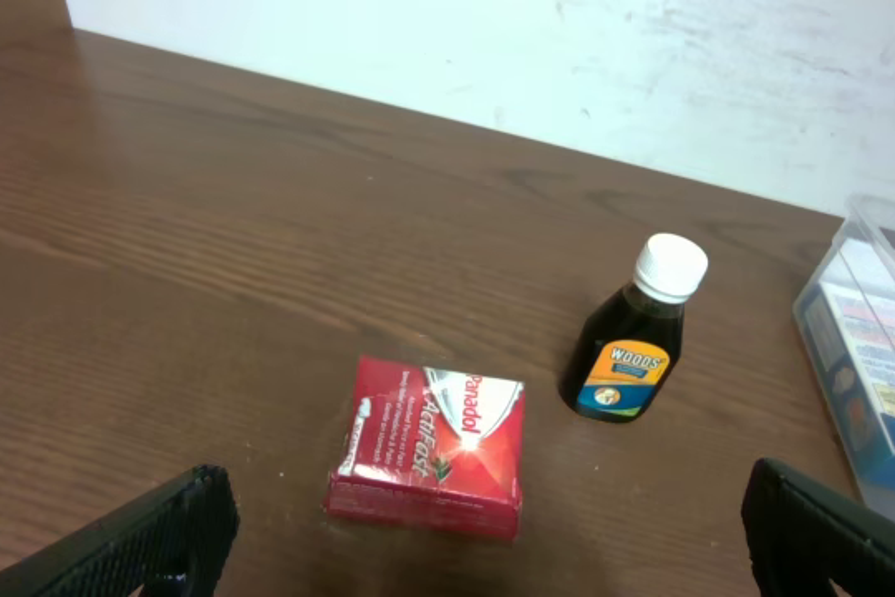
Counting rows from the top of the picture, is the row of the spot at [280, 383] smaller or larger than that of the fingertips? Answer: Smaller
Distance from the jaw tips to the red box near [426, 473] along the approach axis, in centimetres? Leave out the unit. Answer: 10.4
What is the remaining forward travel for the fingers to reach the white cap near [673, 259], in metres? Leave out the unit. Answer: 0.163
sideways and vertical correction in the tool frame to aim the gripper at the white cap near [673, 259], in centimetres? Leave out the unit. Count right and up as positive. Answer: [9.2, -2.1]
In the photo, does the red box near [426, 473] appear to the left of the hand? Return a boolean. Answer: True
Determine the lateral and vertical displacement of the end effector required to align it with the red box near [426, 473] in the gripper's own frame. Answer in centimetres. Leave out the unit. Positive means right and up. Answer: [-2.1, -9.6]
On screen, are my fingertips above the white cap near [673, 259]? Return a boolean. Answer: False
